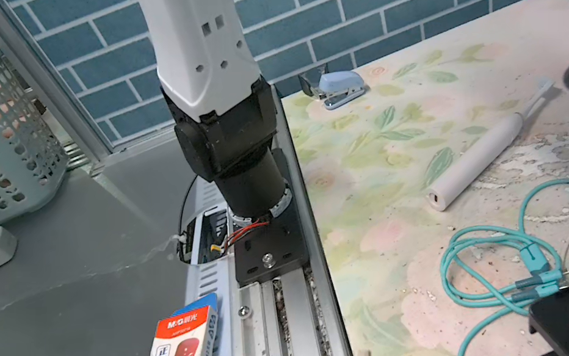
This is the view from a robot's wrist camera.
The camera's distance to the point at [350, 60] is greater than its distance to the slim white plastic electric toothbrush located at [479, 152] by 33.4 cm.
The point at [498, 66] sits 51.7 cm from the camera.
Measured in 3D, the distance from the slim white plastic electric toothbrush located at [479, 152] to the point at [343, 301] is 19.3 cm.
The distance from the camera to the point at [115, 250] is 52.0 cm.
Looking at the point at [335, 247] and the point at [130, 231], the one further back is the point at [130, 231].
